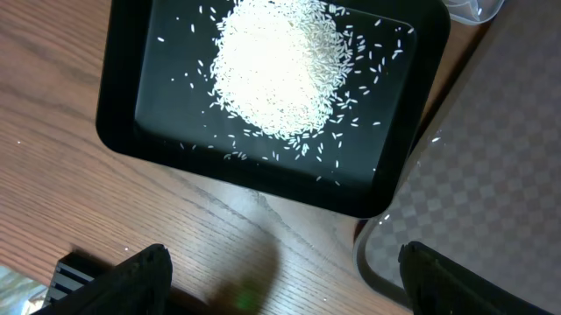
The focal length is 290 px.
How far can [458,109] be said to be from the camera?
261 millimetres

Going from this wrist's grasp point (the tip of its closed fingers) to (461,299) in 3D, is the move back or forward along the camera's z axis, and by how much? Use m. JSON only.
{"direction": "back", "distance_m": 0.029}

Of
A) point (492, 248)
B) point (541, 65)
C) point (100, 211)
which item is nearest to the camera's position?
point (541, 65)

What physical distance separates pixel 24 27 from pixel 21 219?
0.21 meters

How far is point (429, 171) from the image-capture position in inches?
10.72

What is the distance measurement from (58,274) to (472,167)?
1.450 ft

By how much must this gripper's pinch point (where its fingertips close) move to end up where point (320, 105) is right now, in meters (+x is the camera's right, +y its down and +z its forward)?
(0.037, -0.084, 0.175)

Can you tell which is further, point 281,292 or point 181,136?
point 281,292

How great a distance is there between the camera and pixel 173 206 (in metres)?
0.30

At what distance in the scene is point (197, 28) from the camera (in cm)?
26.8

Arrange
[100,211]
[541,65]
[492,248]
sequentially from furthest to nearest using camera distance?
1. [100,211]
2. [492,248]
3. [541,65]

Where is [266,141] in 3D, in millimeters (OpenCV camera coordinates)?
(-15, -17, 280)

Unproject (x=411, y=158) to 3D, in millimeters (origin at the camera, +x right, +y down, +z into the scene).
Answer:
(123, 1, 270)

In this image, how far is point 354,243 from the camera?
11.20 inches

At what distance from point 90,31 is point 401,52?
0.986 feet

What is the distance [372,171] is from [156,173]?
0.22 metres

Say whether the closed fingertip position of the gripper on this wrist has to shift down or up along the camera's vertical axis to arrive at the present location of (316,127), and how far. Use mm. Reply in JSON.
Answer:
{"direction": "up", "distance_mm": 63}

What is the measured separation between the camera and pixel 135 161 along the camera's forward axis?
0.30 metres

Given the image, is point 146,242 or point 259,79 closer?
point 259,79

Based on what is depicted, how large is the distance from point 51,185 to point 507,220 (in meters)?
0.48

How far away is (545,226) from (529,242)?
2.2 cm

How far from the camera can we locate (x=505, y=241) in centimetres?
27.8

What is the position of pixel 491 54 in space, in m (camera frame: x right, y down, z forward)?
(0.185, -0.092, 0.250)

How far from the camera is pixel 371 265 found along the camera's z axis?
294mm

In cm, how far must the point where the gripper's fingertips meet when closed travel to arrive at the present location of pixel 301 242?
21.3

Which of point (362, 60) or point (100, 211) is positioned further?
point (100, 211)

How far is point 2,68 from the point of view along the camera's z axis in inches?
11.60
